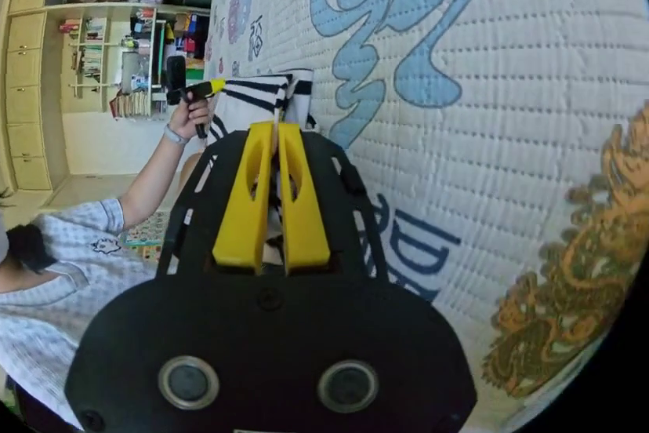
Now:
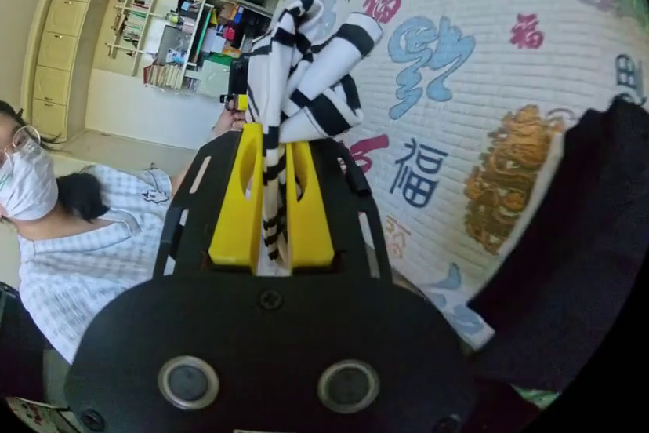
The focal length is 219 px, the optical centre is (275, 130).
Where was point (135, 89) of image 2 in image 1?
[108, 125]
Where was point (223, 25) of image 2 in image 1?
[181, 38]
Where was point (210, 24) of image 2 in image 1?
[167, 40]
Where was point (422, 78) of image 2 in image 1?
[379, 58]
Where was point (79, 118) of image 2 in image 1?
[61, 166]
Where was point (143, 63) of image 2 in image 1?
[109, 97]
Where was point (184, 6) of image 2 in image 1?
[137, 28]
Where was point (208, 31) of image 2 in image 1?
[166, 48]
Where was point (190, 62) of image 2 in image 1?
[155, 84]
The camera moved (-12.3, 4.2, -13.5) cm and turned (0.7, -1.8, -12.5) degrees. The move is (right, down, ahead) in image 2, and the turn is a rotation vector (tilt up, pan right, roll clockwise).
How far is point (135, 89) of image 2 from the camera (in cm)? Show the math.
Match in image 1: (108, 125)
Lens distortion: too large to triangulate
Depth ≈ 235.2 cm
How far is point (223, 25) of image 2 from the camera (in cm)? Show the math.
Match in image 1: (181, 38)
Lens distortion: too large to triangulate
Depth ≈ 231.8 cm
